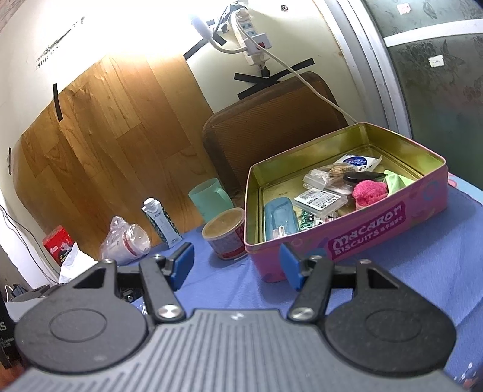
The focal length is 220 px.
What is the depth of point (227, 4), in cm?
41.1
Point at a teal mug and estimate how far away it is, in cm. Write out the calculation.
Pixel: (208, 196)
Opposite edges: (196, 208), (224, 190)
Apparent size = sqrt((224 - 196)^2 + (208 - 190)^2) = 33 px
Actual size: about 6.7 cm
Depth = focal length * actual size / apparent size = 220 * 6.7 / 33 = 44.7 cm
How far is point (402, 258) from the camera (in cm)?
15.7
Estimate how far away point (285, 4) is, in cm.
44.1
